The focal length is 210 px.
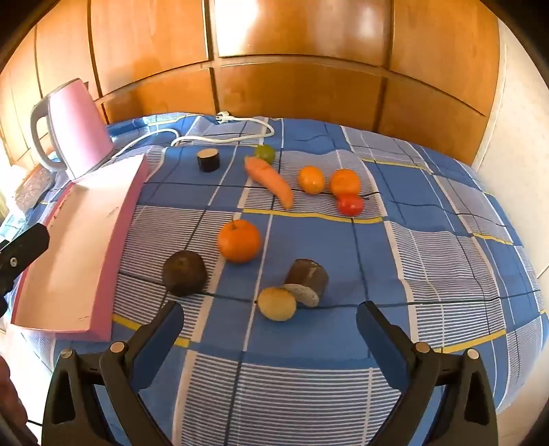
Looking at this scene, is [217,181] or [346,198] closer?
[346,198]

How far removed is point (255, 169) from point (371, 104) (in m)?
0.359

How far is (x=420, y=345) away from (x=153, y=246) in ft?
0.769

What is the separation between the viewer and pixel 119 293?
16.2cm

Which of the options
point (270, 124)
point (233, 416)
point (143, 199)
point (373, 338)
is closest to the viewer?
point (373, 338)

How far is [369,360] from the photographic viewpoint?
0.125m

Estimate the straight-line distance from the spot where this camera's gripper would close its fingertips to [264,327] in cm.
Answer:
3.6

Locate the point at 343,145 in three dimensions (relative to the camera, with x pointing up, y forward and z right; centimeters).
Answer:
(16.8, 34.1, 13.4)

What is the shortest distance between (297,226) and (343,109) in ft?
1.205

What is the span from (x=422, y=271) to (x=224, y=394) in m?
0.211

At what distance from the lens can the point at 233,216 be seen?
232 millimetres

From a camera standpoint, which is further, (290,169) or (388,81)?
(388,81)

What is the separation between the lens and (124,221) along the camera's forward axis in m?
0.204

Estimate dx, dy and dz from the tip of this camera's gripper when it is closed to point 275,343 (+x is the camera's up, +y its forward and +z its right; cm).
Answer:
(-3.9, 1.1, 0.3)

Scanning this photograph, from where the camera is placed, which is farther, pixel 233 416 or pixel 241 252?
pixel 241 252

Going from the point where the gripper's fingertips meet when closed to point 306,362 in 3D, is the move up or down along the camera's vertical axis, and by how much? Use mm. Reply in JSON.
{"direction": "down", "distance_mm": 51}

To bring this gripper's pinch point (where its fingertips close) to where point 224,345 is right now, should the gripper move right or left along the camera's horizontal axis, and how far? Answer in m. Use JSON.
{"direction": "left", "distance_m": 0.035}

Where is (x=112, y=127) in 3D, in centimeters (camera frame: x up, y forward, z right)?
(32.5, 42.4, -46.0)

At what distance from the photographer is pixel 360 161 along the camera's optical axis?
30.3cm

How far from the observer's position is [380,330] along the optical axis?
0.245 ft

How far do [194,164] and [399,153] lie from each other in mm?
386

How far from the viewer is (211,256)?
0.635ft

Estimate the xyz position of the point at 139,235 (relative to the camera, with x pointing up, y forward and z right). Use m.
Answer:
(0.003, 0.212, -0.150)

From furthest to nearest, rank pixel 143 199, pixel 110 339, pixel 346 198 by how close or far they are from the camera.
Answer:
pixel 143 199 > pixel 346 198 > pixel 110 339

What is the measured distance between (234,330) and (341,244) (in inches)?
5.08

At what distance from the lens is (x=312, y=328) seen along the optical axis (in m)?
0.147

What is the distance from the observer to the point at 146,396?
4.13 inches
